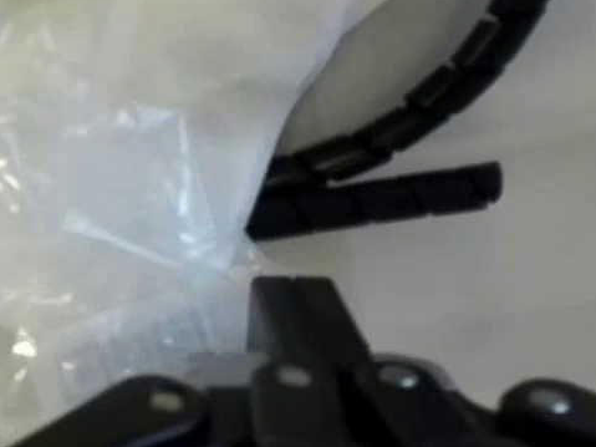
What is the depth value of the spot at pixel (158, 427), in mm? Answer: 113mm
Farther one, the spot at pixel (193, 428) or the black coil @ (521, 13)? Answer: The black coil @ (521, 13)
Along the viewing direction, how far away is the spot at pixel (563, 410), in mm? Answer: 125mm
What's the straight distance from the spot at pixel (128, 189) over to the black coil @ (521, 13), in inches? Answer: 3.5in
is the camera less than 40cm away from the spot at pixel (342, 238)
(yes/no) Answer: Yes
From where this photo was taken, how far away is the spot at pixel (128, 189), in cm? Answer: 19.9cm
